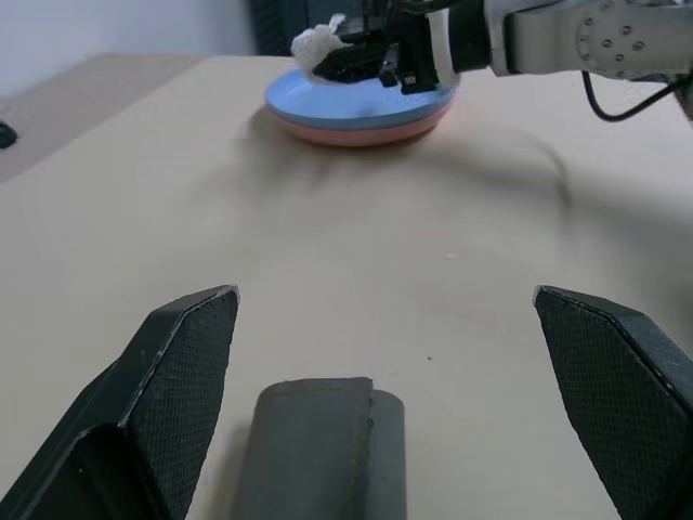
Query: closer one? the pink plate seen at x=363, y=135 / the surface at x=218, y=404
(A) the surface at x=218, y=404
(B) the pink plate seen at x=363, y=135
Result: A
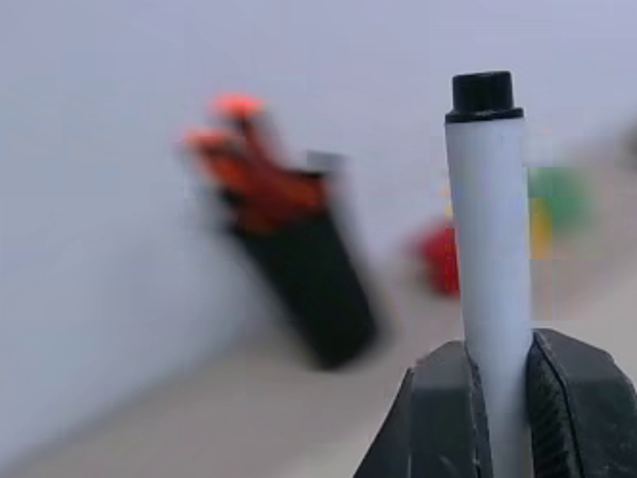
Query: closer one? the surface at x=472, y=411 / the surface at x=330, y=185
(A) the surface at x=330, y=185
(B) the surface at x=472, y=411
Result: B
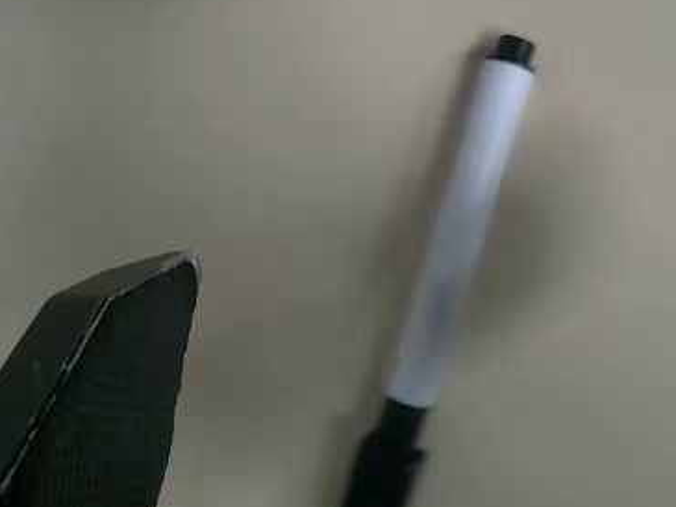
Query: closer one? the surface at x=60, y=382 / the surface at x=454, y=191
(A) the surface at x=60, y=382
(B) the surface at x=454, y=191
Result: A
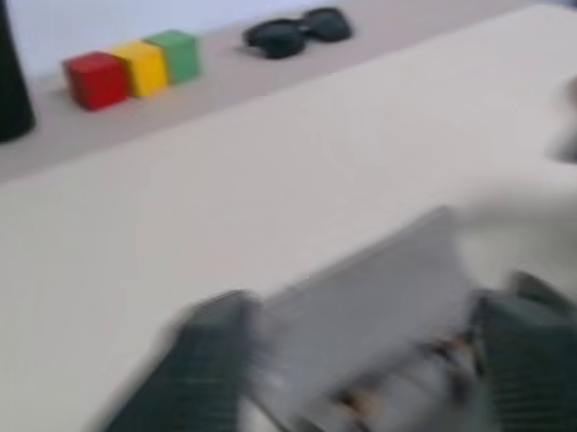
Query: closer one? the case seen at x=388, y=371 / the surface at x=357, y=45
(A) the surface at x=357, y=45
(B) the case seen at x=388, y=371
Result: B
